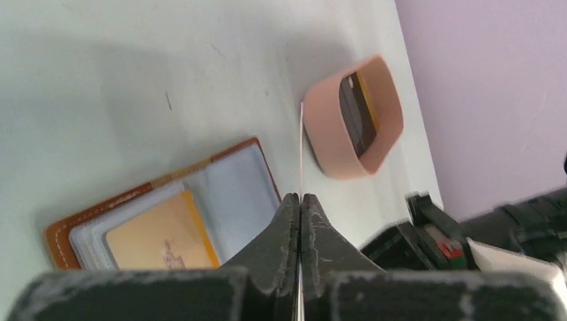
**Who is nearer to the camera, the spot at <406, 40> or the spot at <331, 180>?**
The spot at <331, 180>, it seems.

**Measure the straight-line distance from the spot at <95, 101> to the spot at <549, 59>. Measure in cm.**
Around 77.0cm.

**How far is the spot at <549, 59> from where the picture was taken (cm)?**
It's roughly 66.7cm from the lens.

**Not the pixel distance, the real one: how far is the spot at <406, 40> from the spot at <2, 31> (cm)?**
I'd say 77.6cm.

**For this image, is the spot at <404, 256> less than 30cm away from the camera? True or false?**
true

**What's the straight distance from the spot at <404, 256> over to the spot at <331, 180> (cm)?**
roughly 14.4cm

